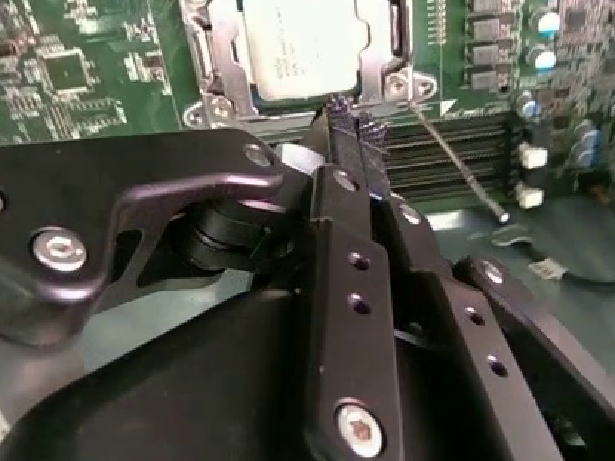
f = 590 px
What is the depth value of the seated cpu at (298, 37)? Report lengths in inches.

8.3

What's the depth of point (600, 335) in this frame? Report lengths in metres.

0.211

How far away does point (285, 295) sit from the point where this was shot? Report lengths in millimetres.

89

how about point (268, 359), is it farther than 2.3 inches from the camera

yep

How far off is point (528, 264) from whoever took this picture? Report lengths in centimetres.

24.3

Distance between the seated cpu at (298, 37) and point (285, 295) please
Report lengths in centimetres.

14.5

